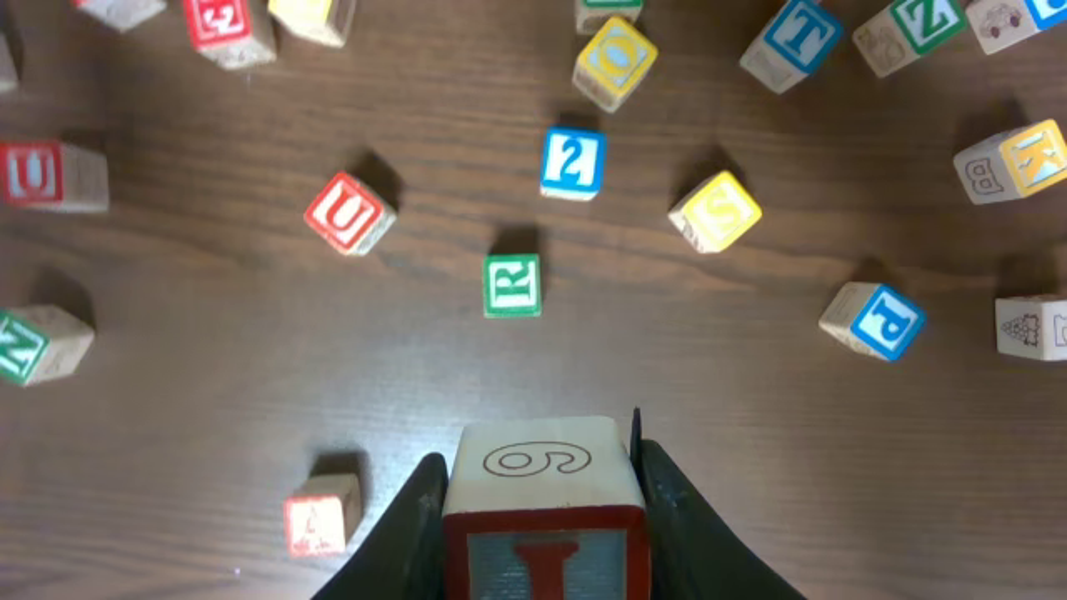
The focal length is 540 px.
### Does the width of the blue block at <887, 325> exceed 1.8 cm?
Yes.

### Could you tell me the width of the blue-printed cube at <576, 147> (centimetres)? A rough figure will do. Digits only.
3

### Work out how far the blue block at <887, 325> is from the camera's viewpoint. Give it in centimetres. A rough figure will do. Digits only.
27

